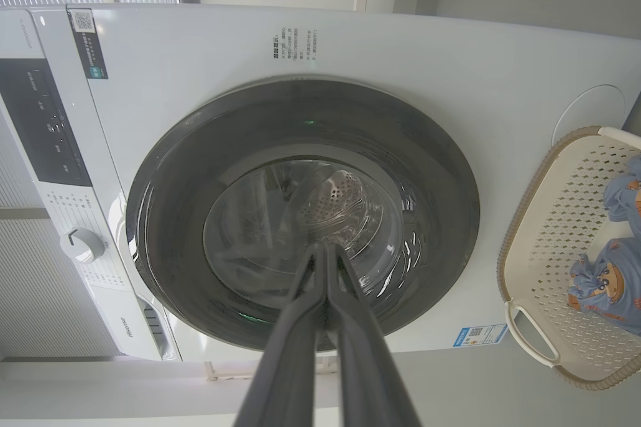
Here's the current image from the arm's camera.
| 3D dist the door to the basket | 53.7 centimetres |
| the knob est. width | 5.0 centimetres |
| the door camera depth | 35.1 centimetres |
